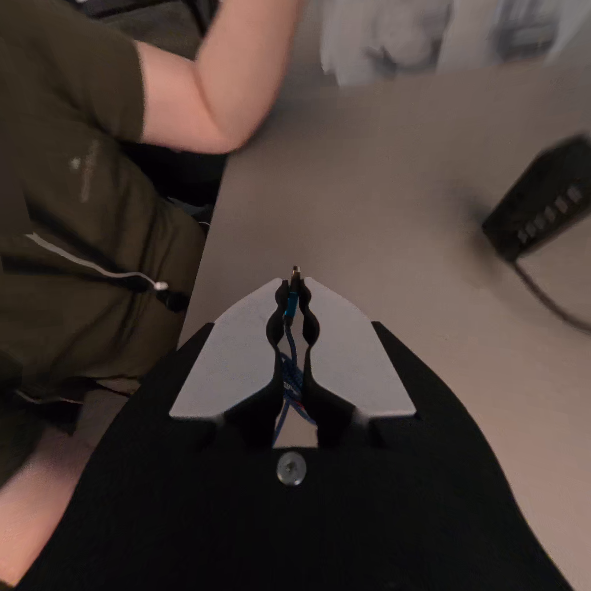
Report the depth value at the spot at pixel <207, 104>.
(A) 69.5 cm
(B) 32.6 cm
B
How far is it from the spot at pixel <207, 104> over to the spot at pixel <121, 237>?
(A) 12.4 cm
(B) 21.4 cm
B
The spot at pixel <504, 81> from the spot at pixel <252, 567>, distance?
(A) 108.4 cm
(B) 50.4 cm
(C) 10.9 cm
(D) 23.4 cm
B
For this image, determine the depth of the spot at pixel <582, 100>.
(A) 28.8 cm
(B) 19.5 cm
A
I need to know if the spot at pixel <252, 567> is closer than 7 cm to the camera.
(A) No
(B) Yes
B
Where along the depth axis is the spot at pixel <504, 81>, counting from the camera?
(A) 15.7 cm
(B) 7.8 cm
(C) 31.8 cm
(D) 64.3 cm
C
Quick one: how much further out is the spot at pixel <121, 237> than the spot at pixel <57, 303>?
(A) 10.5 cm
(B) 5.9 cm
B
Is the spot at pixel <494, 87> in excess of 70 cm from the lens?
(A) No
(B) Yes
A
